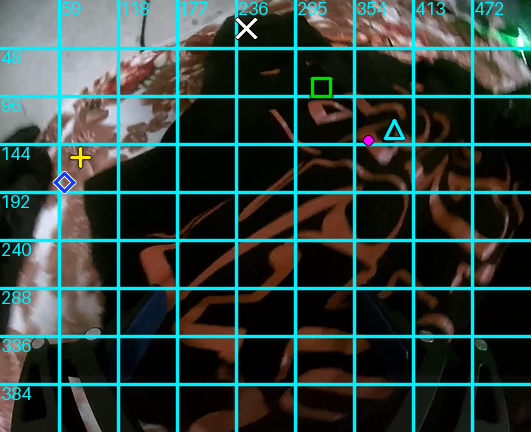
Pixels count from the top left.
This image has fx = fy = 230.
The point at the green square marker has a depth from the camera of 0.24 m.
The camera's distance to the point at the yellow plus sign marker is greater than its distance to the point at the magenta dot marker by 0.12 m.
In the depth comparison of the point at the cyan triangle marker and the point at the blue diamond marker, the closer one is the point at the cyan triangle marker.
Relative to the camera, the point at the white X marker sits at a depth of 0.32 m.
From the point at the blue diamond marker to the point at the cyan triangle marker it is 0.45 m.
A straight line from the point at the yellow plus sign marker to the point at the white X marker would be 0.37 m long.
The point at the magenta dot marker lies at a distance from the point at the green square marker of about 0.12 m.
